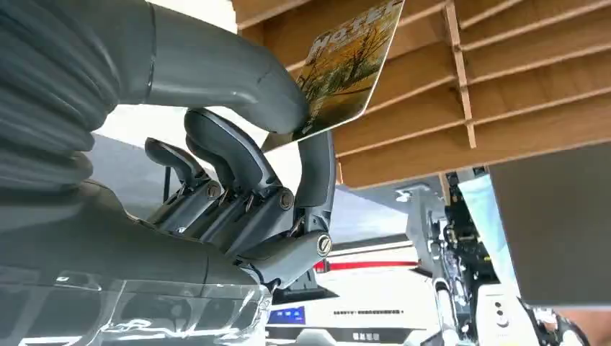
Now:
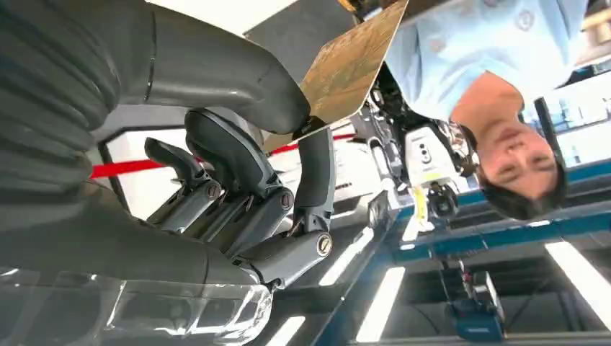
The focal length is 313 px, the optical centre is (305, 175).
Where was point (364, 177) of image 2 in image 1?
[419, 310]
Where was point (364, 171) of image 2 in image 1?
[420, 303]
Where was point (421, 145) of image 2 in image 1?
[496, 304]
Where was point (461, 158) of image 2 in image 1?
[548, 332]
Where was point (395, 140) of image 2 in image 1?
[466, 290]
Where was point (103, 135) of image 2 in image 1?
hidden
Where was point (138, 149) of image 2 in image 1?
hidden
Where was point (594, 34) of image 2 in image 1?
out of view
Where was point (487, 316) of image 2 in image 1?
out of view
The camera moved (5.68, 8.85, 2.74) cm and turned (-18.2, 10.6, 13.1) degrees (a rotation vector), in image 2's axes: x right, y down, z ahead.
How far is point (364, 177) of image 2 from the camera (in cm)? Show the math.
In image 1: (419, 310)
Lens distortion: small
Without the rotation = (419, 310) rotated by (18.2, -10.6, -13.1) degrees = (365, 181)
Shift in y = 181 - 177 = 4 px, too small to triangulate
Estimated depth ≈ 805.8 cm
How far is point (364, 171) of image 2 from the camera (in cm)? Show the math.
In image 1: (420, 303)
Lens distortion: small
Without the rotation = (420, 303) rotated by (18.2, -10.6, -13.1) degrees = (365, 175)
Shift in y = 175 - 171 = 4 px, too small to triangulate
Estimated depth ≈ 804.8 cm
